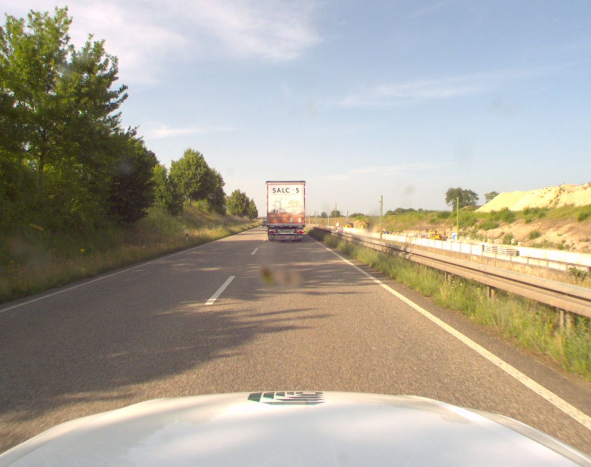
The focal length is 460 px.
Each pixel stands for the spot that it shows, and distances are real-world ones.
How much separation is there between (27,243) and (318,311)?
13.5 metres

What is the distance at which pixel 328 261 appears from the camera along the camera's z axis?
1678cm

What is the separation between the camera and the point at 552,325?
5733mm

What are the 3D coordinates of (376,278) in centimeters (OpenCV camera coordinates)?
(201, 111, 1163)

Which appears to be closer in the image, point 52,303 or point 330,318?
point 330,318

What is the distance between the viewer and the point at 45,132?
18.4m

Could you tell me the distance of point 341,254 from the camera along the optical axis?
64.5 ft

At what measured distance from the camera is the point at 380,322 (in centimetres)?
674

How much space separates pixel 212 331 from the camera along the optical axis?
634 cm

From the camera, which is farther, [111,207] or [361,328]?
[111,207]

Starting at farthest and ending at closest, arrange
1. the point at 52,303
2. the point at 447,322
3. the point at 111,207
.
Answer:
the point at 111,207
the point at 52,303
the point at 447,322

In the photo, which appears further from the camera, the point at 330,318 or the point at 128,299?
the point at 128,299

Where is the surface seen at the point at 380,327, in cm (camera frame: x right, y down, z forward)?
(117, 128, 648)

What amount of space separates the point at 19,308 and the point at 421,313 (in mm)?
7032

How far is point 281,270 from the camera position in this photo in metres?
13.6

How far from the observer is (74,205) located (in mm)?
20687

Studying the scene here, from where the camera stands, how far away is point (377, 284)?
1078cm

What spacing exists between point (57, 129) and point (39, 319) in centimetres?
1338

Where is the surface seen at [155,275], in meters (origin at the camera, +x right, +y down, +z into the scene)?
(-4.00, 1.17, 13.01)

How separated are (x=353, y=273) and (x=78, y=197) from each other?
54.9 ft

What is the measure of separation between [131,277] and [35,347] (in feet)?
23.1

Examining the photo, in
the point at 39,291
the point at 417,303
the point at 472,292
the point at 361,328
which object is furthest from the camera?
the point at 39,291

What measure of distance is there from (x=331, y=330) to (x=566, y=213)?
8817 centimetres
